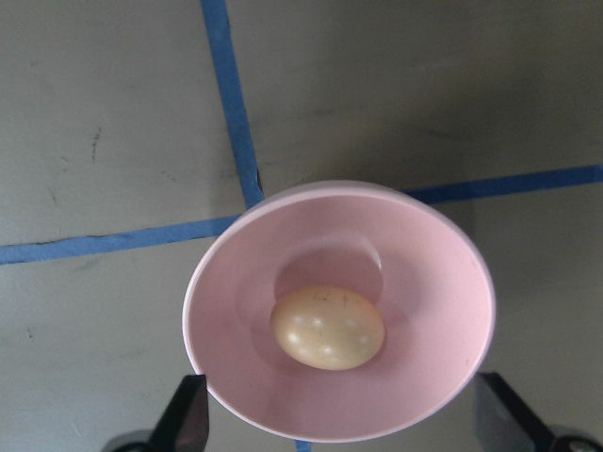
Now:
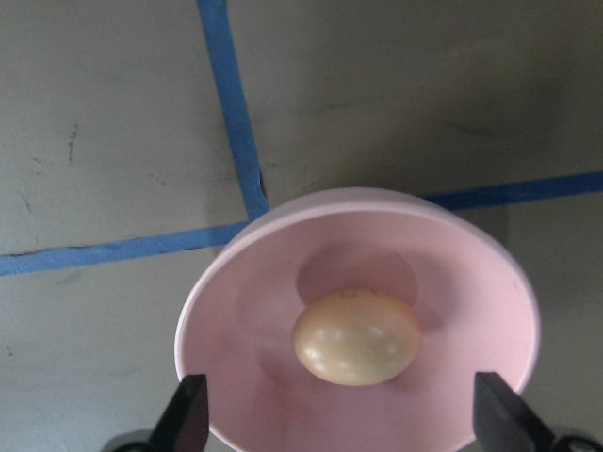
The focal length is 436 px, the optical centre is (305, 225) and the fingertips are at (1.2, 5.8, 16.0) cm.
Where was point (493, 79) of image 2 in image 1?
[456, 90]
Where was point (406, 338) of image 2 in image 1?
[377, 325]
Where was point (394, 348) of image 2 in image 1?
[365, 336]
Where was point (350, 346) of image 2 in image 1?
[326, 333]
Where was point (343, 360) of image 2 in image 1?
[321, 346]
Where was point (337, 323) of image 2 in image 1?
[314, 309]
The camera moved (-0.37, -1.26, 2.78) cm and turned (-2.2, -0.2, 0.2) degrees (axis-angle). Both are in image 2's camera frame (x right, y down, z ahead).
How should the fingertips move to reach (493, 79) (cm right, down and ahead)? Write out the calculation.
Same point in image 1: (456, 90)
Lens distortion: small
Without the rotation = (456, 90) rotated by (2.2, 0.2, -0.2) degrees = (459, 71)
Shift in x = 459 − 493 = -34 px
Pixels from centre = 459 − 305 = 154 px
Depth = (focal length × move right − pixels from centre × move ahead) / shift = (436 × (-0.37) − 154 × 2.78) / (-34) = (-161.32 − 428.12) / (-34) = -589.44 / (-34) = 17.3 cm
Right of the camera = (x − centre x) × depth / focal length = (493 − 305) × 17.3 / 436 = 7.5 cm
Down from the camera = (y − centre y) × depth / focal length = (79 − 225) × 17.3 / 436 = -5.8 cm
From the fingertips = (right, down, depth) − fingertips = (7.5, -5.8, 17.3) − (1.2, 5.8, 16.0) = (6.3, -11.6, 1.3) cm
Would closing now pinch that exact spot? no
